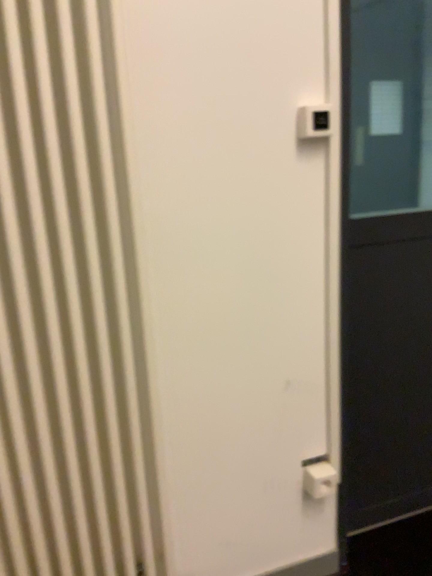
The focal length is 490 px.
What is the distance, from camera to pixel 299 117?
1.13 m

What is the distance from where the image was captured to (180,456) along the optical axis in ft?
4.04

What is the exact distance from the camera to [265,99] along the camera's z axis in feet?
3.65

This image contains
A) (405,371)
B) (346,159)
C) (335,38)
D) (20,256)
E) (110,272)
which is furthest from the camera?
(405,371)

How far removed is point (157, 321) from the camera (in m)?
1.14

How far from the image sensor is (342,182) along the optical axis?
4.16 feet

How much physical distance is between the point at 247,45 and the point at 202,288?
55cm

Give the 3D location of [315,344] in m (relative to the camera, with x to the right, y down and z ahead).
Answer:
(0.26, 0.17, 1.29)

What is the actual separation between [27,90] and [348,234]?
0.86 meters

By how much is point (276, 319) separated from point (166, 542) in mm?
633

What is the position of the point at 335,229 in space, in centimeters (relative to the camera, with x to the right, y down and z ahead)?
(31, -14, 127)

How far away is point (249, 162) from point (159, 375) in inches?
21.5

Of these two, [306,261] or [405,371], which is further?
[405,371]

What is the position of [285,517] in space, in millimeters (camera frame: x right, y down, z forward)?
(200, 667, 1383)

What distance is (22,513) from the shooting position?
1.08 meters

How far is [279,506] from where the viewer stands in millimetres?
1367

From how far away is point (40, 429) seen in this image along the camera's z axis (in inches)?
40.6

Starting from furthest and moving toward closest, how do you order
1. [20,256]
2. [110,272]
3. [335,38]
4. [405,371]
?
1. [405,371]
2. [335,38]
3. [110,272]
4. [20,256]

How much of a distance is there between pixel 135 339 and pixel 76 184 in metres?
0.35

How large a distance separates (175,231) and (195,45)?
398 mm

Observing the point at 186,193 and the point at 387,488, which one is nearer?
the point at 186,193

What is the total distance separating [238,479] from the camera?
1.31 meters
